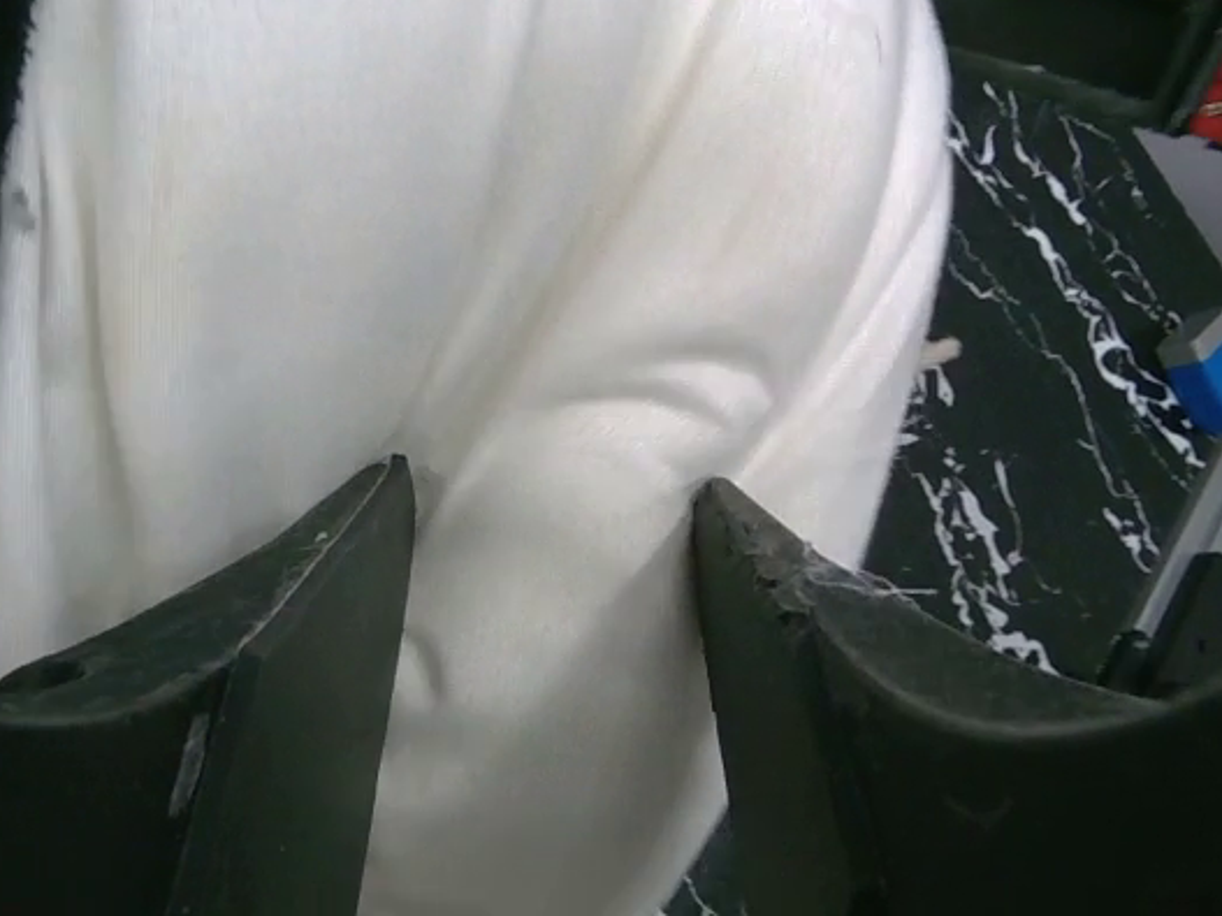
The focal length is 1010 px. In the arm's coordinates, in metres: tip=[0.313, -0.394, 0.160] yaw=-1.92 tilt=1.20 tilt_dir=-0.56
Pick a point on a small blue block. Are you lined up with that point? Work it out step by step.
Small blue block: at (1209, 358)
Spot straight below the gripper: (543, 488)
Error right in the image ≈ 0.416 m
Error up in the image ≈ 0.111 m
Image right, in the arm's axes = (cos(yaw), sin(yaw)) = (cos(-1.92), sin(-1.92)) = (-0.342, -0.940)
Image up, in the arm's axes = (-sin(yaw), cos(yaw)) = (0.940, -0.342)
Move = error right · image right + error up · image up = 0.416 · (-0.342, -0.940) + 0.111 · (0.940, -0.342) = (-0.038, -0.429) m
New position = tip + move = (0.313, -0.394) + (-0.038, -0.429) = (0.275, -0.823) m
Length of the move = √((-0.038)² + (-0.429)²) = 0.431 m
Lined up (within 0.02 m)? 0.431 ≥ 0.02, so no
